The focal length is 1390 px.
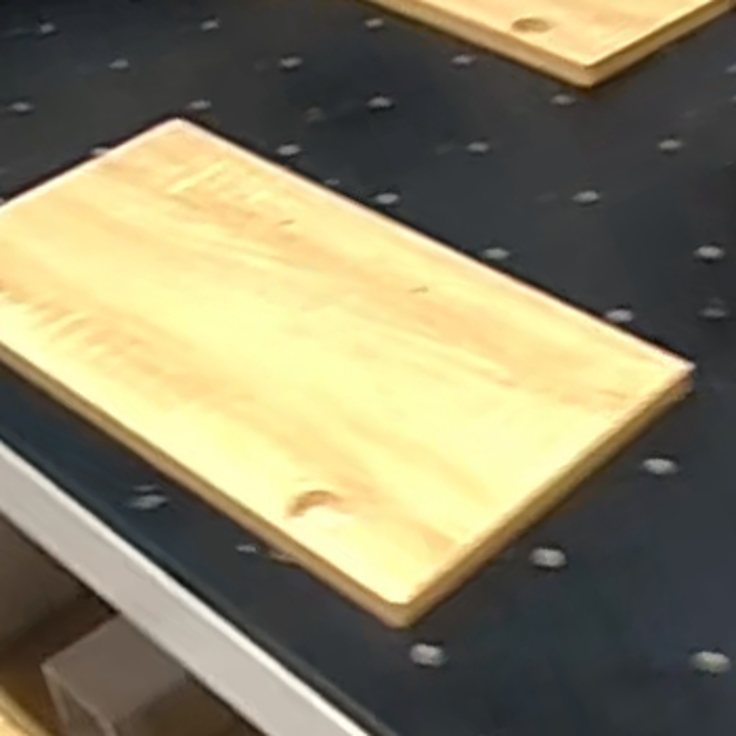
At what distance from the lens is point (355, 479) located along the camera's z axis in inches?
23.11

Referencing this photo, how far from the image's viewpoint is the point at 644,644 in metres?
0.532

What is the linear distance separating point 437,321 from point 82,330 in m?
0.170

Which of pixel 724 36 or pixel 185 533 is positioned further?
pixel 724 36

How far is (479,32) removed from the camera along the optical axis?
0.909 m

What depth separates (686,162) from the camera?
2.619 feet

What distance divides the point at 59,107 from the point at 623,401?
0.458 meters

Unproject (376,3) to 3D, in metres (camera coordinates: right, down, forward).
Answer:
(0.006, -0.242, 0.964)

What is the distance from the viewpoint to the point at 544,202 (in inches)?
30.58

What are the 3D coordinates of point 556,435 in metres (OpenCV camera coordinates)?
(0.082, 0.029, 0.598)

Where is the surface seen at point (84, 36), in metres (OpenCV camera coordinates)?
(-0.189, -0.219, 0.971)

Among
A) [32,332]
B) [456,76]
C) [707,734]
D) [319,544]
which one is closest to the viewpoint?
[707,734]

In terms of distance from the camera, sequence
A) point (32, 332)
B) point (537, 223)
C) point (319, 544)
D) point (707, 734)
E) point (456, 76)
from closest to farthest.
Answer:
1. point (707, 734)
2. point (319, 544)
3. point (32, 332)
4. point (537, 223)
5. point (456, 76)

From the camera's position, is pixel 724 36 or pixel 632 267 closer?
pixel 632 267

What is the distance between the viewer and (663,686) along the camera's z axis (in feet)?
1.691

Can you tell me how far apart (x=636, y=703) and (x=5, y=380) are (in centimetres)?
35.6

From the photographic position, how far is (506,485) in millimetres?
577

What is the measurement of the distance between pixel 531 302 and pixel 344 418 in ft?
0.386

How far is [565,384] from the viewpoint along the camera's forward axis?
62.4 centimetres

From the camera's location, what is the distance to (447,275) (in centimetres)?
69.8

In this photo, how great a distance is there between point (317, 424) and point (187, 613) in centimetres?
10.2

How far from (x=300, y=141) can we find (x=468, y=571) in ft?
1.211
